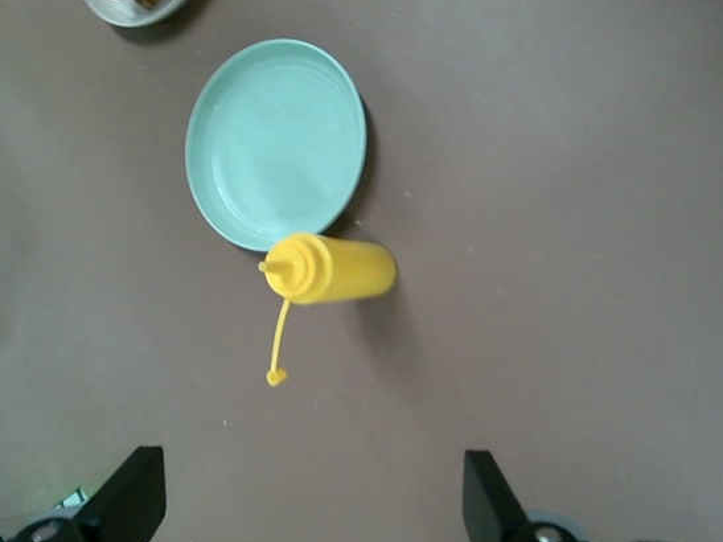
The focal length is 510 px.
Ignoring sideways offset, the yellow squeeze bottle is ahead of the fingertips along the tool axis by 16.6 centimeters.
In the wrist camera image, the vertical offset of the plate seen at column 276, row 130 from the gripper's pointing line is 16.1 centimeters up.
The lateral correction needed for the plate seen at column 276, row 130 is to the left.
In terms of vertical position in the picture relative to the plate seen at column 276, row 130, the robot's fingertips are further down.
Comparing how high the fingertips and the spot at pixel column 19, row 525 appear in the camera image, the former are higher.
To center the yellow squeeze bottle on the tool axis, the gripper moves 1.4 centimeters to the left and 4.4 centimeters up.
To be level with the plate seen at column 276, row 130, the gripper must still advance 35.9 centimeters.
